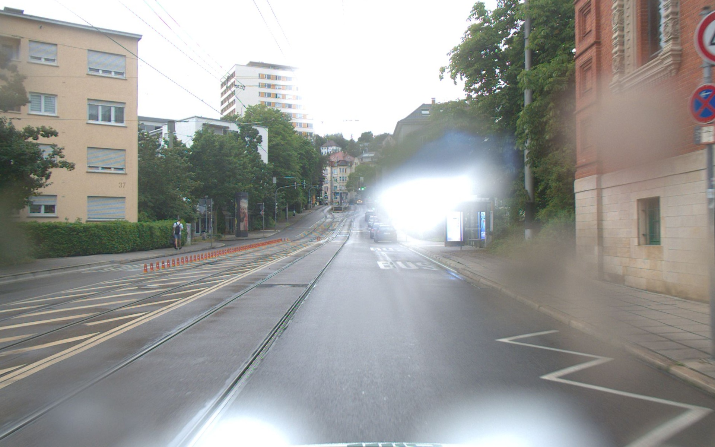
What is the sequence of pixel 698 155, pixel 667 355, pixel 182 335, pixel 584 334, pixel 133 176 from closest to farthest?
pixel 667 355
pixel 182 335
pixel 584 334
pixel 698 155
pixel 133 176

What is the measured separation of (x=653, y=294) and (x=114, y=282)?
13578 mm

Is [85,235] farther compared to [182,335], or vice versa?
[85,235]

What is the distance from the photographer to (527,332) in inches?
345

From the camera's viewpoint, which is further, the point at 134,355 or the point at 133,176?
the point at 133,176

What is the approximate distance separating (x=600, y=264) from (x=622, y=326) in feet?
22.7

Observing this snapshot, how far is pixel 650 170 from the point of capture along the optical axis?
1284 cm

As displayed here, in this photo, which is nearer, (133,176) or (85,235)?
(85,235)

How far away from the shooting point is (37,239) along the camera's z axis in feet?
96.0

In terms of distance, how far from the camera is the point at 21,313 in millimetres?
10708

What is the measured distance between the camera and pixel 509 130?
27.8m

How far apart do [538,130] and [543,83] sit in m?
1.73

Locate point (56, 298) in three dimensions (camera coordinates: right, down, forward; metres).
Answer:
(-6.72, 1.64, 13.15)

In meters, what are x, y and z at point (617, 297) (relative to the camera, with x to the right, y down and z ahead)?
(5.05, 1.47, 11.96)

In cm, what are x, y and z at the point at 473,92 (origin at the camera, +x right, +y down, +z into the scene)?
(538, -594, 2945)

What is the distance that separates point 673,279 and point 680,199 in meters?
1.54

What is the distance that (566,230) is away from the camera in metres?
19.1

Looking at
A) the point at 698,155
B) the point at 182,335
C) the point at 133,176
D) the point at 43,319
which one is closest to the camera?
the point at 182,335

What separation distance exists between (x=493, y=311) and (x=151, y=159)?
3905 cm

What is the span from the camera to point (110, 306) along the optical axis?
1166 cm

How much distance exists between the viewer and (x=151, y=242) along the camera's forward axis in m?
36.0

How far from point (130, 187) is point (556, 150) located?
25.8 m

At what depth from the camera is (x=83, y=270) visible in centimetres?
2312
